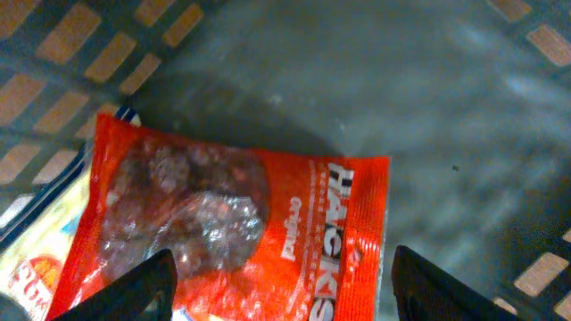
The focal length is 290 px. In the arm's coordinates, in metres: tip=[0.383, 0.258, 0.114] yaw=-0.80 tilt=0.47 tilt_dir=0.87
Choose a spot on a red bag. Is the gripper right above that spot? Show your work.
Red bag: at (266, 218)
Where the gripper would land: (289, 230)
Offset right in the image ≈ -0.011 m
Offset up in the image ≈ 0.006 m
Image right, in the arm's axes = (cos(yaw), sin(yaw)) = (cos(-0.80), sin(-0.80)) = (0.697, -0.717)
Image up, in the arm's axes = (-sin(yaw), cos(yaw)) = (0.717, 0.697)
Move = offset right × image right + offset up × image up = -0.011 × (0.697, -0.717) + 0.006 × (0.717, 0.697) = (-0.003, 0.012) m
Target = tip + move = (0.383, 0.258) + (-0.003, 0.012) = (0.380, 0.270) m
Distance to move = √((-0.003)² + 0.012²) = 0.012 m
Lined up (within 0.02 m)? 0.012 < 0.02, so yes
